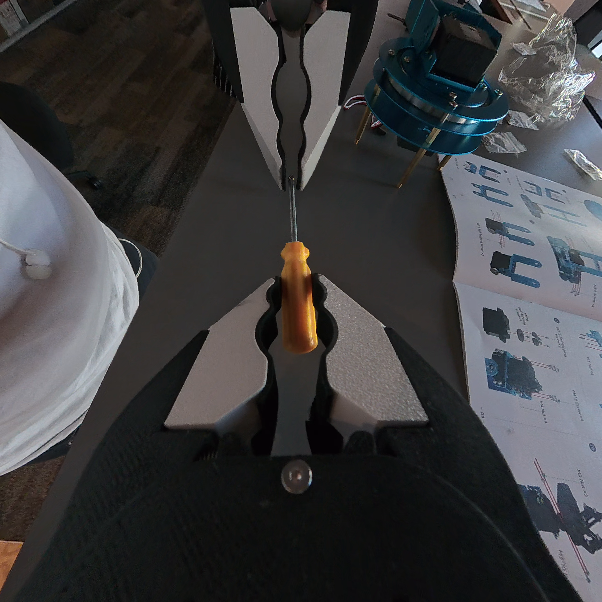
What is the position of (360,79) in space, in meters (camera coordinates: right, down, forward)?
(0.080, -0.299, 0.340)

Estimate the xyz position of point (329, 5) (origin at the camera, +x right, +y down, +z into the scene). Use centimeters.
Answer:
(1.5, -15.8, 13.5)

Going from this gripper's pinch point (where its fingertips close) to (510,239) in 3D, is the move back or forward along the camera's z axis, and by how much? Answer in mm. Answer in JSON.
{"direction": "forward", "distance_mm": 87}

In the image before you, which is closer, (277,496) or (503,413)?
(277,496)

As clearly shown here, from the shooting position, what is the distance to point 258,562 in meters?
0.04

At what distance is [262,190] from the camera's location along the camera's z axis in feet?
0.71

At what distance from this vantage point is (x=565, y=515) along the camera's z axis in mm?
155

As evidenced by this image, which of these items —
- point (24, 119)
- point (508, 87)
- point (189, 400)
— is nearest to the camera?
point (189, 400)

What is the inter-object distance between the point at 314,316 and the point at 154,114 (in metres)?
2.37

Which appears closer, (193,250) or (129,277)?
(193,250)

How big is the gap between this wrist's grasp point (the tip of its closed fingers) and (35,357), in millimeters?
207

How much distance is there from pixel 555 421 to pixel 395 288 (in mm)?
145

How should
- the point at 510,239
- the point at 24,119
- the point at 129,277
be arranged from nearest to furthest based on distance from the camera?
the point at 510,239 → the point at 129,277 → the point at 24,119

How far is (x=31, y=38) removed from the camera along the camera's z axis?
1.88m

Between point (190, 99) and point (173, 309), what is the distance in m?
2.49

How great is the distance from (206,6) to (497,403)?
0.982 feet

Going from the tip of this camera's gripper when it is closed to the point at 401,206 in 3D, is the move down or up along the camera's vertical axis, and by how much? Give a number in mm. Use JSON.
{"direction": "up", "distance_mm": 80}

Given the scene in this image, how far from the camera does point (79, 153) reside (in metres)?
1.52

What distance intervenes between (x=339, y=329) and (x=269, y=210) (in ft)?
0.49

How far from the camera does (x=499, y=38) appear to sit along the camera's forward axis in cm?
19.8

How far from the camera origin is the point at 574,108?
432mm

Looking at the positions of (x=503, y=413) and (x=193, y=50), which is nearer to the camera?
(x=503, y=413)

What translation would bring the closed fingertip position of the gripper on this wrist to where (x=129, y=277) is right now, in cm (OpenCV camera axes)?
(-24.5, -2.0, 20.9)

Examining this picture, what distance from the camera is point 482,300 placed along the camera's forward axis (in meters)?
0.21

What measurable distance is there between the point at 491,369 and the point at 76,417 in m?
0.43

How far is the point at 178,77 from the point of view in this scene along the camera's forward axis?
6.658 ft

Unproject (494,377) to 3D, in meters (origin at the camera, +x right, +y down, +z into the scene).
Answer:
(0.143, 0.056, 0.186)
